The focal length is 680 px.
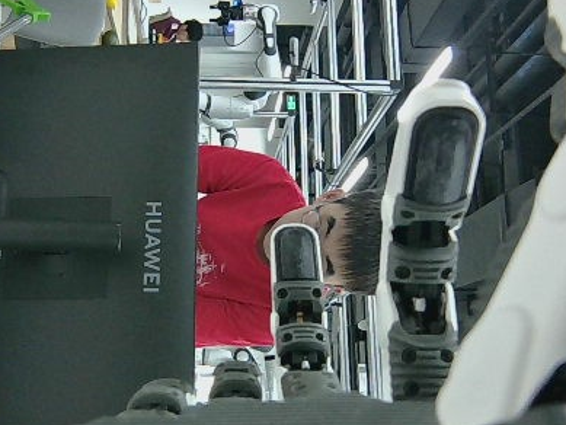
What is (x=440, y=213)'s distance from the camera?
17.6cm

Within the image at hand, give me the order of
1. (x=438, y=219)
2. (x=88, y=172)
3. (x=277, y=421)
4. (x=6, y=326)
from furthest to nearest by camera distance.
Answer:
(x=88, y=172)
(x=6, y=326)
(x=438, y=219)
(x=277, y=421)

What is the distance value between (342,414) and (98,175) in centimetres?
73.2

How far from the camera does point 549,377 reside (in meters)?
0.092

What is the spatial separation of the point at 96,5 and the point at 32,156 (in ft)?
4.297

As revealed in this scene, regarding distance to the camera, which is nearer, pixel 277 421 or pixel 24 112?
pixel 277 421

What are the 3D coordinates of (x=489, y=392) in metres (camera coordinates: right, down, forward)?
(0.029, 0.025, 0.096)

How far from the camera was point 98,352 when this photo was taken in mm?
744

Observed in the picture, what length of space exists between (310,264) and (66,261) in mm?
600

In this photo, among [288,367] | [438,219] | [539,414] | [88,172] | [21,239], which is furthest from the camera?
[88,172]

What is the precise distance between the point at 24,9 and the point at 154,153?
691 millimetres

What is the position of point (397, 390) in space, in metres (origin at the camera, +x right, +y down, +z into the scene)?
(0.030, 0.047, 0.179)

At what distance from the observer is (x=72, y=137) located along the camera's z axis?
0.817 meters

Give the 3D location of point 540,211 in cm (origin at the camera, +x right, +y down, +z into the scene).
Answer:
(3.9, 0.0, 10.5)

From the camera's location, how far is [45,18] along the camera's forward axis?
1.335 m

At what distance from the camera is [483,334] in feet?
0.333

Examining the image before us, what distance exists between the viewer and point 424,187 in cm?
17.4

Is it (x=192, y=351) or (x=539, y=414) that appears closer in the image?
(x=539, y=414)

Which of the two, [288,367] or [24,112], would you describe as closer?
[288,367]

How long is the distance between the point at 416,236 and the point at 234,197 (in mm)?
1237

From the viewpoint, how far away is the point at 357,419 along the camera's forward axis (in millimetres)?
109

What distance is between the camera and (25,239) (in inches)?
27.49

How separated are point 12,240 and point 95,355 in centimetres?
15.7
